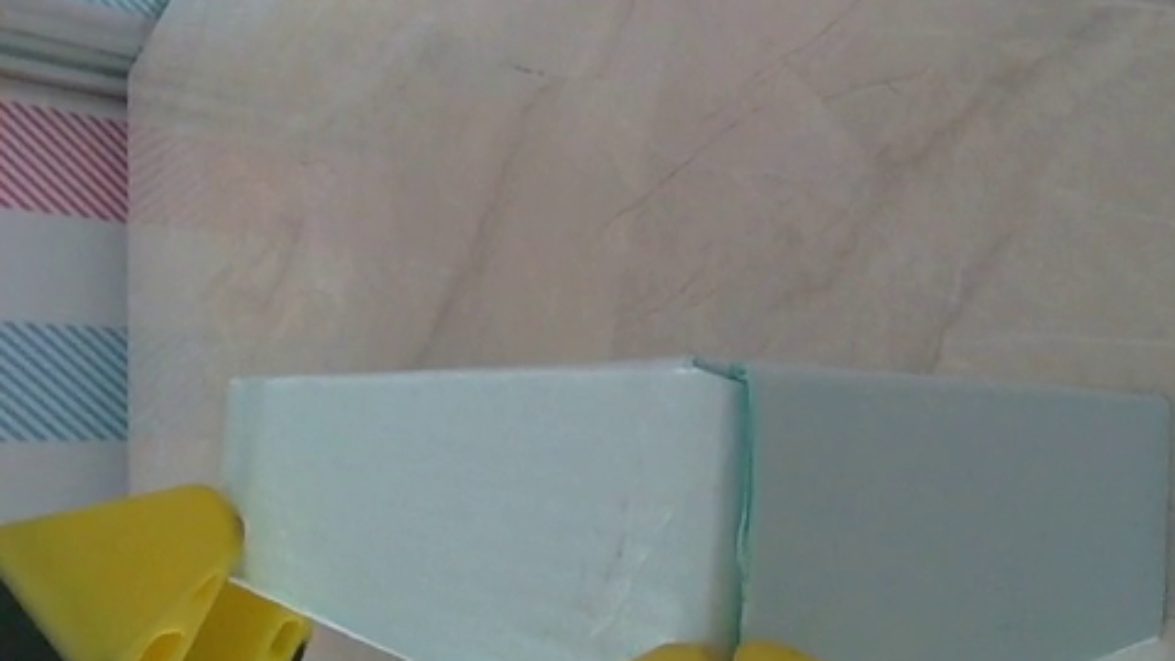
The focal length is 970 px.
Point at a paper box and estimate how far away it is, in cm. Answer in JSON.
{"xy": [946, 537], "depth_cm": 11.5}
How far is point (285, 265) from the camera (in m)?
0.462
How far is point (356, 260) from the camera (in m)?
0.402
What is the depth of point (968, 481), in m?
0.119
